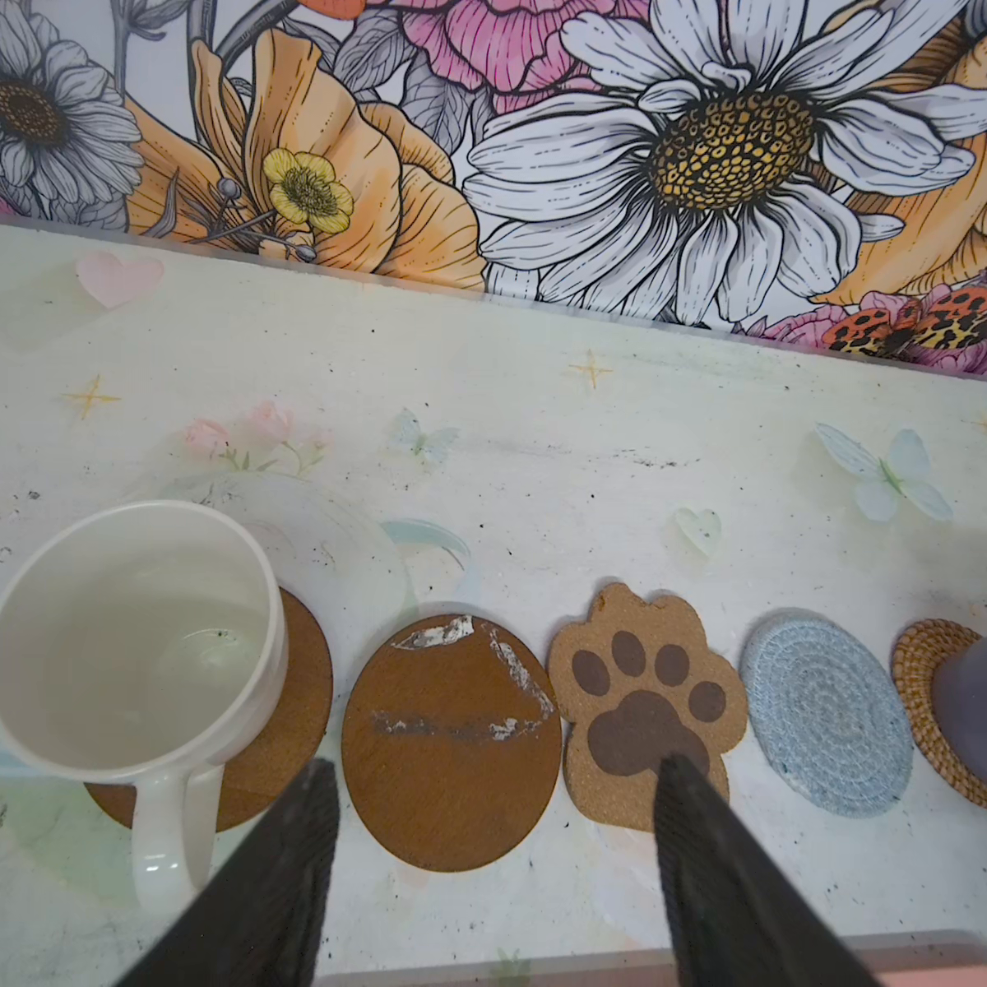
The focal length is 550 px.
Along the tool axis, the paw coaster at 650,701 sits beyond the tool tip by sixteen centimetres.
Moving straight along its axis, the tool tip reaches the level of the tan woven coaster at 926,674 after twenty centimetres.
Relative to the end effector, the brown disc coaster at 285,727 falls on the left.
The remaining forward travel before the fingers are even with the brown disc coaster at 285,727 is twelve centimetres.
